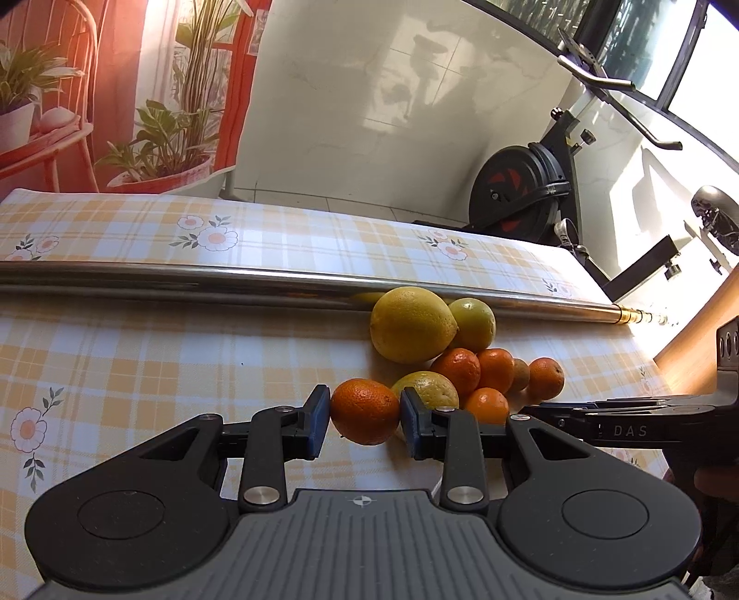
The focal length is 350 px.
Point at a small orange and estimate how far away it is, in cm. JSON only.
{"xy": [365, 411], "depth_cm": 13.0}
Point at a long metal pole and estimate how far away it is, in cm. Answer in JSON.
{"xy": [101, 280], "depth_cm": 19.3}
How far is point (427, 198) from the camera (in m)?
1.47
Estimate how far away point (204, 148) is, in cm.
81.6
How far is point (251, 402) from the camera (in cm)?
19.7
